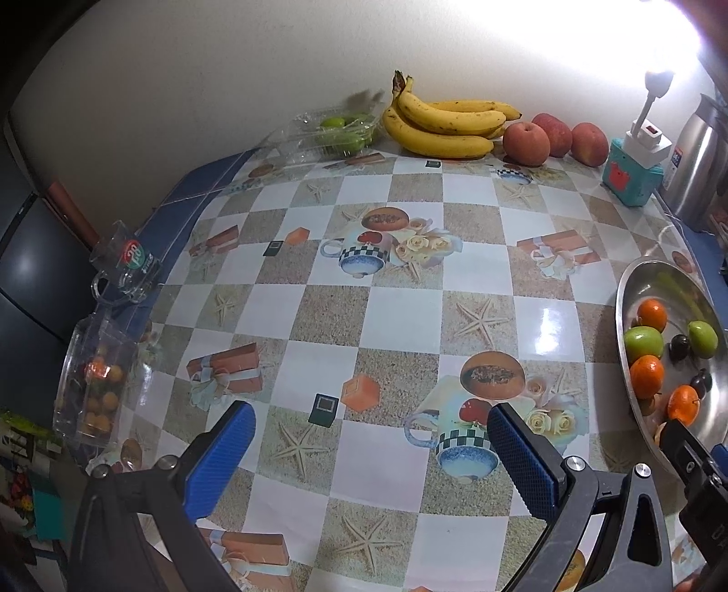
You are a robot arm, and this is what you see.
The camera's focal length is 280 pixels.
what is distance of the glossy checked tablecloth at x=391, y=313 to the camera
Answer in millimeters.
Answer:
Maybe 245 millimeters.
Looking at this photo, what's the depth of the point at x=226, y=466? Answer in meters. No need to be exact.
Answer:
The point at x=226, y=466 sits about 0.08 meters away.
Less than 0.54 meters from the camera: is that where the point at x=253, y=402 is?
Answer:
yes
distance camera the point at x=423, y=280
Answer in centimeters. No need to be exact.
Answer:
I'd say 26 centimeters.
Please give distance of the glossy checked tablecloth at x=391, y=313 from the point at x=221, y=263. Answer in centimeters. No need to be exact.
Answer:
Around 24 centimeters, point to point.
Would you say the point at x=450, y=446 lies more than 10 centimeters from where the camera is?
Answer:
yes
